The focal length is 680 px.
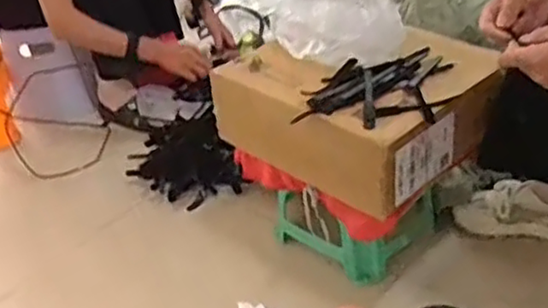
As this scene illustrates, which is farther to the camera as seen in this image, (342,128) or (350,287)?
(350,287)

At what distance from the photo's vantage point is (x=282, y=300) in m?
1.231

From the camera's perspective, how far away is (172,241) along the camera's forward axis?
146.4 centimetres

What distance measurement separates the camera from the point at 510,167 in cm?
130.5

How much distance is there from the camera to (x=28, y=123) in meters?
1.889

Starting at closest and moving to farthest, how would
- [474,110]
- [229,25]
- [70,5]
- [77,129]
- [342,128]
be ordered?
[342,128] → [474,110] → [70,5] → [77,129] → [229,25]

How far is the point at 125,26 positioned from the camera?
71.21 inches

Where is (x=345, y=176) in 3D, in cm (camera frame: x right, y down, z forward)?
(11.1, 3.4, 104.5)

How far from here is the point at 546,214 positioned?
3.924 ft

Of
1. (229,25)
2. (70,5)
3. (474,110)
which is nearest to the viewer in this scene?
(474,110)

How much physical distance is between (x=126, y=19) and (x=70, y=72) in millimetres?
226

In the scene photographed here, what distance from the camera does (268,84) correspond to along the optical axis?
113.4 cm

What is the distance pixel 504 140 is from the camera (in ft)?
4.244

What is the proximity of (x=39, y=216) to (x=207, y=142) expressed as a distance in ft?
1.321

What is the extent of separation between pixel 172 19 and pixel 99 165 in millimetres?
481

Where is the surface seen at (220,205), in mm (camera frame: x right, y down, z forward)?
(-115, 112, 1490)

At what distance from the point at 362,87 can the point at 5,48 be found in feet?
3.953

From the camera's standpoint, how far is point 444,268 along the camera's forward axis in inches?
49.65

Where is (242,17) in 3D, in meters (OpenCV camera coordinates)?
(-0.091, -0.401, 2.044)

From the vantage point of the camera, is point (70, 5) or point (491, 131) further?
point (70, 5)

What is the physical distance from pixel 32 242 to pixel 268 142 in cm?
64.9

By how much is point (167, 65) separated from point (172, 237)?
41.7 centimetres

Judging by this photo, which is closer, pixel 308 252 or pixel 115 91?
pixel 308 252
